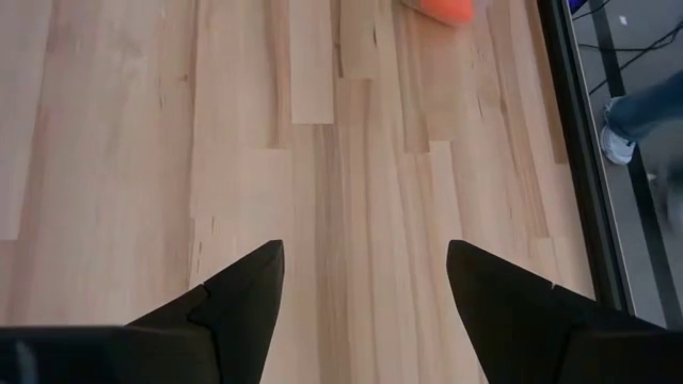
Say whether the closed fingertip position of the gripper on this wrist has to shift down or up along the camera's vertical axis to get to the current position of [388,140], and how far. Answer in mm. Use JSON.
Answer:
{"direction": "up", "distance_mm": 74}

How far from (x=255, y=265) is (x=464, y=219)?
11.59 inches

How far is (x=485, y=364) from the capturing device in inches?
3.38

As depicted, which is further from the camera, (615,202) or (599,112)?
(599,112)

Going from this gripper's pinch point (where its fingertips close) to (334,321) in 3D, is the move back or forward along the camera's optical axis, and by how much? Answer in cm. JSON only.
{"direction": "forward", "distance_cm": 19.6}

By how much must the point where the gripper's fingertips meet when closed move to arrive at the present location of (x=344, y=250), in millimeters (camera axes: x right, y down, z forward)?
(-6, 32, 211)

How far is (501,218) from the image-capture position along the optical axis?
34.6 centimetres

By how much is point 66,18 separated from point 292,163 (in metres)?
0.263

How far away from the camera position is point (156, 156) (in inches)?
12.50

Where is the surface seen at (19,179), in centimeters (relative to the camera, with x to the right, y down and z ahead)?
(-27.8, -1.4, 29.9)

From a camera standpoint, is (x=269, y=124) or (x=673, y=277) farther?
(x=673, y=277)

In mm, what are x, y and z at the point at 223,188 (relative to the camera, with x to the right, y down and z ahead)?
(-106, -7, 319)

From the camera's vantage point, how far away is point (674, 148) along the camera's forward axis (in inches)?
54.86

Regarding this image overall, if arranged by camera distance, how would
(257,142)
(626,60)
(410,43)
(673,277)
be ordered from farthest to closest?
(626,60), (673,277), (410,43), (257,142)

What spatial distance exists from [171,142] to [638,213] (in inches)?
64.56

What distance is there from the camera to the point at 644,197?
1.329 m

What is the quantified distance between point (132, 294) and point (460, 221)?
0.303 m

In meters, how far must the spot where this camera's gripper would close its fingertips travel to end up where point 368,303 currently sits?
0.219

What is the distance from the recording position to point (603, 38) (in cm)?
149.0

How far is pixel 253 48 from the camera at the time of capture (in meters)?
0.353

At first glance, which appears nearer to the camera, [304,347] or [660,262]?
[304,347]

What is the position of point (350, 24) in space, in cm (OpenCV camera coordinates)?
(1.3, -18.5, 37.3)

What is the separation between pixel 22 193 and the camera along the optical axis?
11.69 inches

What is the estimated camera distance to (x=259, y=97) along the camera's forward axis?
342 millimetres

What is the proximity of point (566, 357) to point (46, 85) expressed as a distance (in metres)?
0.425

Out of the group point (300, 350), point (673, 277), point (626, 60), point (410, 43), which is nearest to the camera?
point (300, 350)

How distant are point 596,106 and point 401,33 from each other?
1.426m
